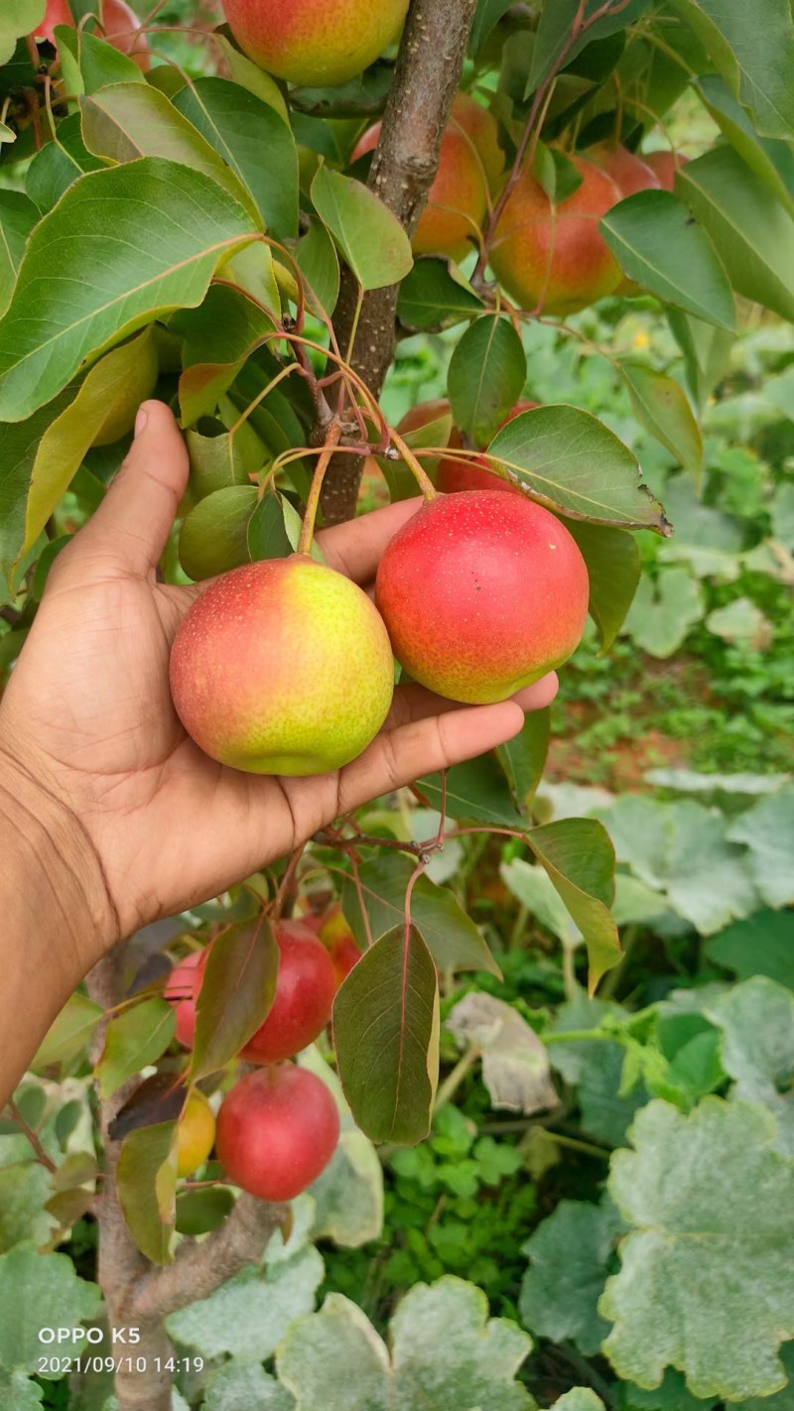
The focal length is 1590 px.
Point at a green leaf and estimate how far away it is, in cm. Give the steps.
Location: (87, 427)
Edge pixels: (20, 554), (150, 327)
Span in the image = sqrt((150 - 20)^2 + (554 - 327)^2) = 262 px
Real span ≈ 7.6 cm
Depth = focal length * real span / span in the image = 1590 * 7.6 / 262 = 46.1 cm
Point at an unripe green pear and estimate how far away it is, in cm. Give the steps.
Location: (281, 668)
Edge pixels: (171, 662), (391, 676)
Span in the image = sqrt((391 - 171)^2 + (676 - 662)^2) = 220 px
Real span ≈ 6.5 cm
Depth = focal length * real span / span in the image = 1590 * 6.5 / 220 = 47.0 cm
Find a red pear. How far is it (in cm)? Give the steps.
Location: (482, 595)
Edge pixels: (404, 666), (562, 525)
Span in the image = sqrt((562 - 404)^2 + (666 - 525)^2) = 212 px
Real span ≈ 6.5 cm
Depth = focal length * real span / span in the image = 1590 * 6.5 / 212 = 48.8 cm
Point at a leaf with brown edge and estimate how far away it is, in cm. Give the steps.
Location: (389, 1037)
Edge pixels: (389, 1139), (392, 927)
Span in the image = sqrt((392 - 389)^2 + (1139 - 927)^2) = 212 px
Real span ≈ 6.9 cm
Depth = focal length * real span / span in the image = 1590 * 6.9 / 212 = 51.8 cm
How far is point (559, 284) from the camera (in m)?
0.603
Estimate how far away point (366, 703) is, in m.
0.478
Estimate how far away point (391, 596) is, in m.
0.498
